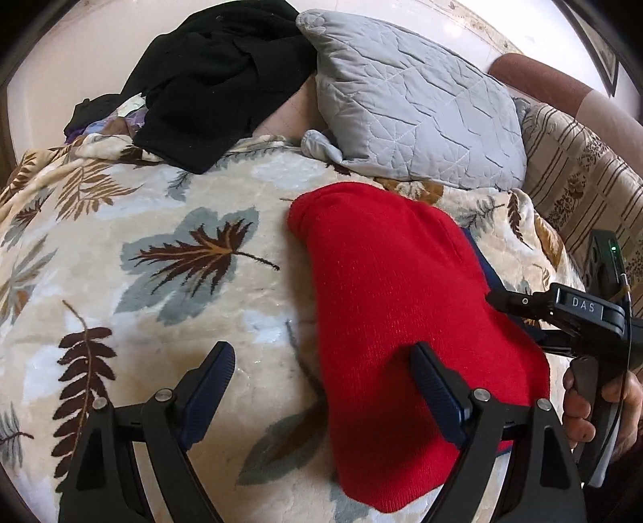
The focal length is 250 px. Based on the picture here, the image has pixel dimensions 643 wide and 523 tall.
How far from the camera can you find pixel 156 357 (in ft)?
0.45

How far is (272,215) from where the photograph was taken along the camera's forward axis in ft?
0.84

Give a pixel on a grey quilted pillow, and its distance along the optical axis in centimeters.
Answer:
(410, 105), 30.0 centimeters

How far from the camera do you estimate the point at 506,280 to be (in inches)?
10.81

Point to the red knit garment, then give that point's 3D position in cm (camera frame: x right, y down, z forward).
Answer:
[406, 306], at (4.8, 1.6, 13.2)

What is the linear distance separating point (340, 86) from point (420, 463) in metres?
0.42

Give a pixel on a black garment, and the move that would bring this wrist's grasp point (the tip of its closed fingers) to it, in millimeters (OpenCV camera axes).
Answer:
(209, 85), offset (-176, -340, 142)

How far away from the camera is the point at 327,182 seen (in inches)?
12.33

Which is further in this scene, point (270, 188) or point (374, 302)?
point (270, 188)

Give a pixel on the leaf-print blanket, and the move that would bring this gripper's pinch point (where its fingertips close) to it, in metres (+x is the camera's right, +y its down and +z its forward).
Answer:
(169, 250), offset (-0.141, -0.060, 0.067)

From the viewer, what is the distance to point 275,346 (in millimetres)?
166

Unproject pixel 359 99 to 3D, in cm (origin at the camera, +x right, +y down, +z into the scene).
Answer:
(5.4, -25.0, 28.0)

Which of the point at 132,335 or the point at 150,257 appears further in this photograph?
the point at 150,257

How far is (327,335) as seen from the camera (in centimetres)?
13.9

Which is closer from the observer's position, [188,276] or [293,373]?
[293,373]

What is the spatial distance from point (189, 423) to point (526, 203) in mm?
638

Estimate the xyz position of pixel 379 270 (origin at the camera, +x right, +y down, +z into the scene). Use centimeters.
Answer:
(3.6, -0.4, 14.6)

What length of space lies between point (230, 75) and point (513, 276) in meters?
0.54

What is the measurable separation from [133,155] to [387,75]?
0.42m

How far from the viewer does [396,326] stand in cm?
12.5

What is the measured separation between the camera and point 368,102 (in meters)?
0.28
